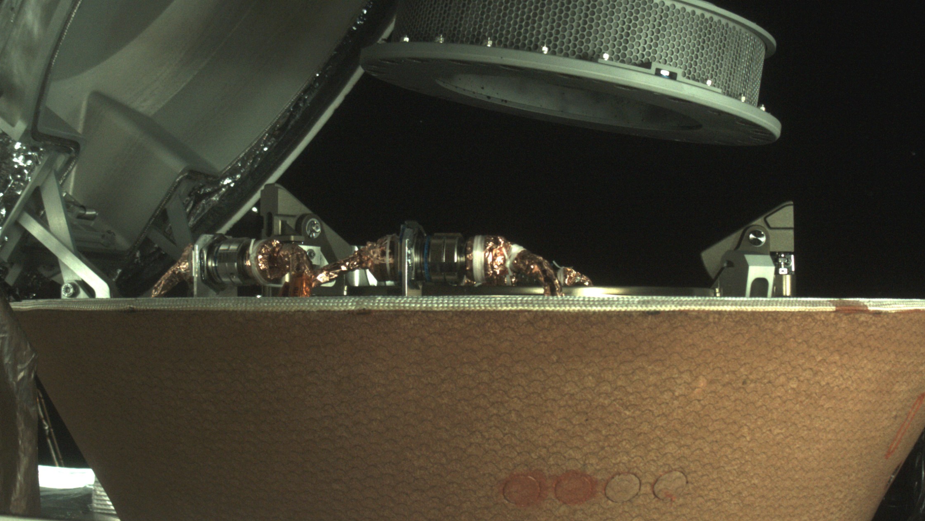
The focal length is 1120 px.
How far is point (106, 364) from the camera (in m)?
0.961
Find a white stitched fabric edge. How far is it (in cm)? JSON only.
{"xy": [494, 304], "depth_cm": 84.4}
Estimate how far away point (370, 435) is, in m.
0.897
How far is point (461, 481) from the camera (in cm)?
90.2
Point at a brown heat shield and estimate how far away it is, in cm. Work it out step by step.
Location: (513, 431)
Edge pixels: (61, 408), (913, 438)
Size in the image = √((913 - 61)² + (438 - 408)²) = 853 px
True size ≈ 69.3 cm
Depth = focal length · true size / size in the image = 1120 · 69.3 / 853 = 91.0 cm
